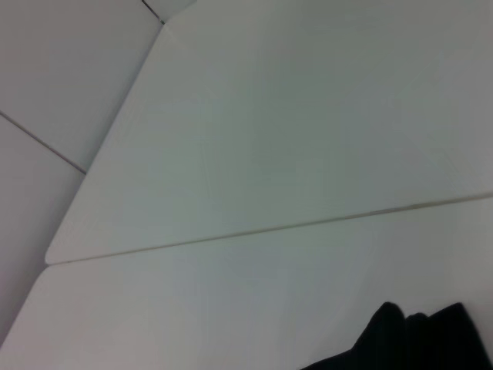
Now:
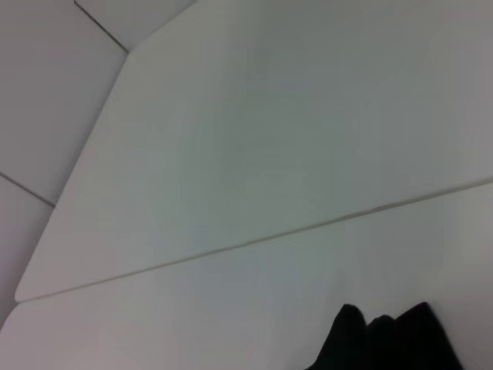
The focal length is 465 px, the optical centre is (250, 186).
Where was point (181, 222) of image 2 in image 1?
[212, 201]
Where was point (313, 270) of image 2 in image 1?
[346, 261]
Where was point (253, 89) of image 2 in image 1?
[292, 72]
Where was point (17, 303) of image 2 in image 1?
[47, 265]
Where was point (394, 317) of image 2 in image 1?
[428, 315]
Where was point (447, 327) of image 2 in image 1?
[480, 329]
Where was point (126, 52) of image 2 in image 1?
[161, 23]
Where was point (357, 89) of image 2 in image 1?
[400, 81]
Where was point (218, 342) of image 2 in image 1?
[246, 322]
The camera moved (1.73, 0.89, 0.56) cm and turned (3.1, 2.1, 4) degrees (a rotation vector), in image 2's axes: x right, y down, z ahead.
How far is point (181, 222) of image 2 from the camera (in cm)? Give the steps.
Same point in image 1: (212, 201)
Lens distortion: small
With the camera's turn undone = (212, 201) rotated by (-3.1, -2.1, -4) degrees = (197, 230)
Shift in x = 197 - 181 = 16 px
Pixels from centre = 197 - 250 = -53 px
Depth = (focal length × move right - pixels from centre × move ahead) / shift = (465 × 1.73 - (-53) × 0.56) / 16 = (804.45 - (-29.68)) / 16 = 834.13 / 16 = 52.1 cm
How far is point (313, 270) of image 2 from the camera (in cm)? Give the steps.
Same point in image 1: (346, 261)
Lens distortion: small
With the camera's turn undone = (346, 261) rotated by (-3.1, -2.1, -4) degrees = (335, 280)
Shift in x = 335 - 313 = 22 px
Pixels from centre = 335 - 250 = 85 px
Depth = (focal length × move right - pixels from centre × move ahead) / shift = (465 × 1.73 - 85 × 0.56) / 22 = (804.45 - 47.6) / 22 = 756.85 / 22 = 34.4 cm
